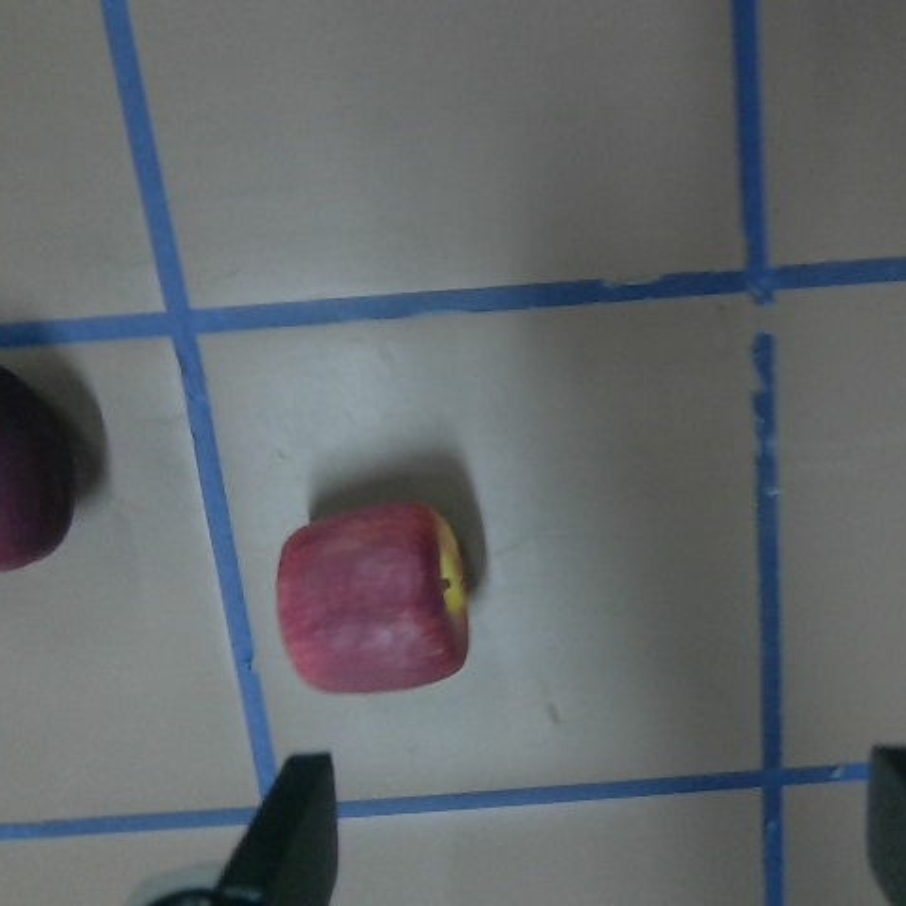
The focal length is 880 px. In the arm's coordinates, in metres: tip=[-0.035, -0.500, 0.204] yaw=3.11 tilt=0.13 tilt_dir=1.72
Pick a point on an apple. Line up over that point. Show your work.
Apple: pixel (369, 584)
Where the gripper would land: (546, 463)
Gap right in the image ~ -0.069 m
Gap up in the image ~ -0.029 m
Image right, in the arm's axes = (cos(yaw), sin(yaw)) = (cos(3.11), sin(3.11)) = (-1.000, 0.032)
Image up, in the arm's axes = (-sin(yaw), cos(yaw)) = (-0.032, -1.000)
Move = gap right * image right + gap up * image up = -0.069 * (-1.000, 0.032) + (-0.029) * (-0.032, -1.000) = (0.070, 0.027) m
New position = tip + move = (-0.035, -0.500) + (0.070, 0.027) = (0.035, -0.473) m
Distance to move = sqrt(0.070**2 + 0.027**2) = 0.075 m
Lined up to begin with (within 0.02 m)? 0.075 >= 0.02, so no
